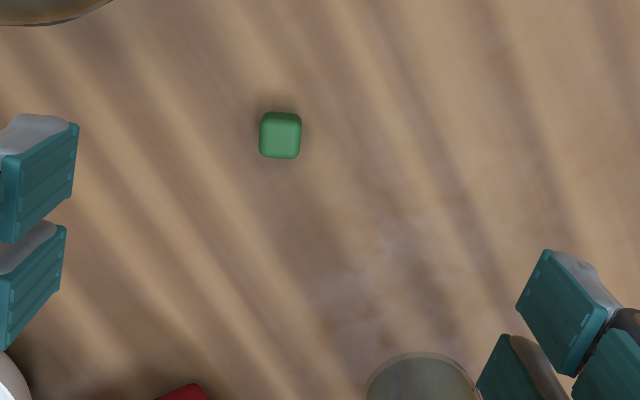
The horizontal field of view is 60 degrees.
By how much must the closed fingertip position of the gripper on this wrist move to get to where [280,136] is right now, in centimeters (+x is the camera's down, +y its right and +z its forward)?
(-5.1, -1.5, 14.0)

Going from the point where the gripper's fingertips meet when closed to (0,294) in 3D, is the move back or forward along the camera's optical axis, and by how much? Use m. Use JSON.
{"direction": "back", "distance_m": 0.030}

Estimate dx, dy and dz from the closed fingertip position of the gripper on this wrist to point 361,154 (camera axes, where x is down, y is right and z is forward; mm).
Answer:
(-44, 29, 168)

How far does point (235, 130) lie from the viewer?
0.310 metres

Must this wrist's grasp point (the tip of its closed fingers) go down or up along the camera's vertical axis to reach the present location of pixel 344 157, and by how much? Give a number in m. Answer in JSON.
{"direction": "up", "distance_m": 0.042}

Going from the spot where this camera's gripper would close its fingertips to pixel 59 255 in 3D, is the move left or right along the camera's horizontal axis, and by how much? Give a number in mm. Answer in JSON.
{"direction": "left", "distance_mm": 61}

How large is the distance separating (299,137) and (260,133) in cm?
2.0

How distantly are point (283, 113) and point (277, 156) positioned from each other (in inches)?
0.95

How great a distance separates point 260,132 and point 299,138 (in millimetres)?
21

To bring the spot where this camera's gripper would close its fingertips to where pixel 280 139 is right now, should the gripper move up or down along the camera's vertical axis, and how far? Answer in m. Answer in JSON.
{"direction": "up", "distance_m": 0.049}

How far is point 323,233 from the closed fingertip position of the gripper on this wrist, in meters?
0.187

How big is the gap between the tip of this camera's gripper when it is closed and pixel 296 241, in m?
0.189

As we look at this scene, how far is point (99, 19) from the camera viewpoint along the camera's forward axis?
0.286 meters

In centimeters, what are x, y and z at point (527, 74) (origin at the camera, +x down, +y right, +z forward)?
(-6.7, 11.1, 29.9)

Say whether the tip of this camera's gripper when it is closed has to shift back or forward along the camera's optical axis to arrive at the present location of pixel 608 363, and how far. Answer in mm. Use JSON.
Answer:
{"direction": "back", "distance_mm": 35}

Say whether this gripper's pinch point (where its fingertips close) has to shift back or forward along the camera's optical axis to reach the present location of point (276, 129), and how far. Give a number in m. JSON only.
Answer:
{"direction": "forward", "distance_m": 0.139}

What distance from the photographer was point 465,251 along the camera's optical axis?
341 millimetres

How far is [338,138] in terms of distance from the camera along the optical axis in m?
0.312

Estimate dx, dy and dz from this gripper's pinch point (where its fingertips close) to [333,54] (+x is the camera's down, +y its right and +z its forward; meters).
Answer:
(-0.095, 0.013, 0.145)

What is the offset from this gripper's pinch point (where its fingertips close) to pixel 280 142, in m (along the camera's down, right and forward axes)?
(-0.048, -0.015, 0.141)
